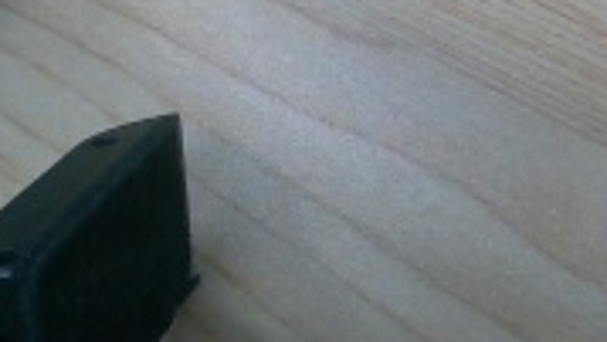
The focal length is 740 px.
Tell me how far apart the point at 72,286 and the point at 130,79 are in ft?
0.18

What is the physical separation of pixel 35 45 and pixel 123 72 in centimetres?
1.6

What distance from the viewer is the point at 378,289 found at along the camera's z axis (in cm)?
10.0

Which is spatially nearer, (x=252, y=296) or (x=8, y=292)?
(x=8, y=292)

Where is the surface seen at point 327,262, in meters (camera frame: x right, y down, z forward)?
(0.004, 0.012, 0.102)

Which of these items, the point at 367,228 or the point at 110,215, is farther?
the point at 367,228

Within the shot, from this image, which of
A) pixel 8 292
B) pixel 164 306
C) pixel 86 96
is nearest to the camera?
pixel 8 292

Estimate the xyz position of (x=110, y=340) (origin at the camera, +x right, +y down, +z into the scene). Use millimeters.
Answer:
(-18, 16, 76)

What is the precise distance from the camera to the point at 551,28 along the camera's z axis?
0.371ft

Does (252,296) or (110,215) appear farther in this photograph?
(252,296)

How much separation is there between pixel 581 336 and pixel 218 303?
0.158 ft

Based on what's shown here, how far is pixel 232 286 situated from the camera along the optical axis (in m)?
0.10

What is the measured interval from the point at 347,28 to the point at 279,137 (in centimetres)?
2.2

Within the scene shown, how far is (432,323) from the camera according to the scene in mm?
97

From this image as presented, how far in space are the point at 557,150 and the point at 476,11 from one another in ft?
0.09

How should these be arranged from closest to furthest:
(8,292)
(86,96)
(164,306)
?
(8,292), (164,306), (86,96)

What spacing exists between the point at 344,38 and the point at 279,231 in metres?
0.03

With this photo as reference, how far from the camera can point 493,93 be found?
0.360 ft

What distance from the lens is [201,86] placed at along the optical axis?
0.12 m

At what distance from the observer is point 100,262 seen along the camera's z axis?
0.07 metres

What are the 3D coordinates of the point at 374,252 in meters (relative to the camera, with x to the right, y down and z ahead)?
(0.010, 0.011, 0.102)

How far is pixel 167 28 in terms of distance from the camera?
122mm

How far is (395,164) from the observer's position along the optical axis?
107 mm
